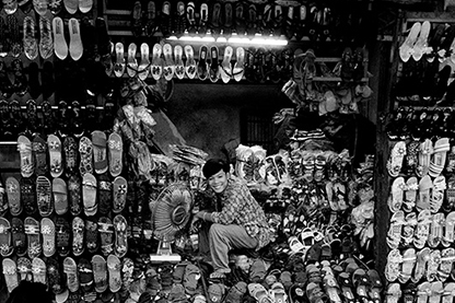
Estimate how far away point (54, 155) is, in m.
3.400
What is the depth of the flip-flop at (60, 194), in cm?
348.6
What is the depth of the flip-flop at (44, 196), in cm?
345.9
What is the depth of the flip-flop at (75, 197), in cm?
348.6
